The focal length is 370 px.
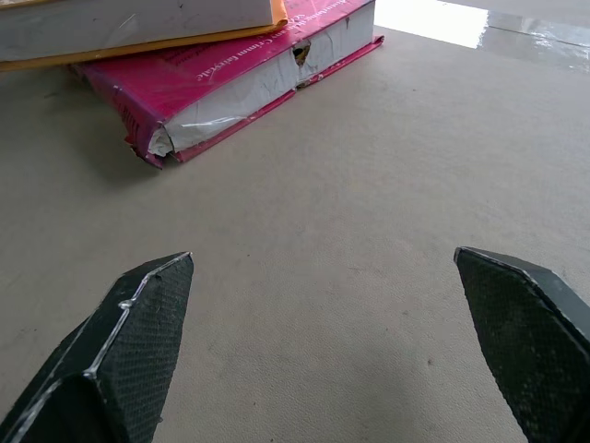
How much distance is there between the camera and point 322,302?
0.408ft

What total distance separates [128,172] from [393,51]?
0.180 meters

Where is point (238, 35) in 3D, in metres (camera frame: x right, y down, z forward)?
(-0.027, -0.099, 0.192)

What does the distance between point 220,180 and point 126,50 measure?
0.305 feet

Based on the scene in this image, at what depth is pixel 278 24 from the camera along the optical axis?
19.3 centimetres

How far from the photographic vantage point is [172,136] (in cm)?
16.8

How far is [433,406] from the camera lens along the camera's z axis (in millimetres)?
100

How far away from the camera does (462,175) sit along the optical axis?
15.8 centimetres

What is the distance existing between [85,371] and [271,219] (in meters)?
0.102

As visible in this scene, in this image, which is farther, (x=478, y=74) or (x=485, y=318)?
(x=478, y=74)

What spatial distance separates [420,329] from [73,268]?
0.132 metres

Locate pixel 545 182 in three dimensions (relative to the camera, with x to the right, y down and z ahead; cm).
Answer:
(10.8, -1.7, 15.2)

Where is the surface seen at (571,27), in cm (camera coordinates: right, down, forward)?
(18.6, -12.9, 23.8)

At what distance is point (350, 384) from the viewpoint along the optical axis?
4.17 inches

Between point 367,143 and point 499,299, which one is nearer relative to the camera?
point 499,299

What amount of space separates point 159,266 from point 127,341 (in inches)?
0.82

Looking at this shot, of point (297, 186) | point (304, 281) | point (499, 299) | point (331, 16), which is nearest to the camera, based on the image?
point (499, 299)

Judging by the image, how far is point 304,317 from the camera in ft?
0.397

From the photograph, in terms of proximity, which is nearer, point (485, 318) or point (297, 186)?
point (485, 318)

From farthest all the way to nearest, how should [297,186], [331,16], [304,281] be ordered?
[331,16] → [297,186] → [304,281]

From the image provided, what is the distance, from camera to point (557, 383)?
0.062 metres

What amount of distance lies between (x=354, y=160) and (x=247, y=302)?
85 mm

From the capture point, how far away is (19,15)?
181mm
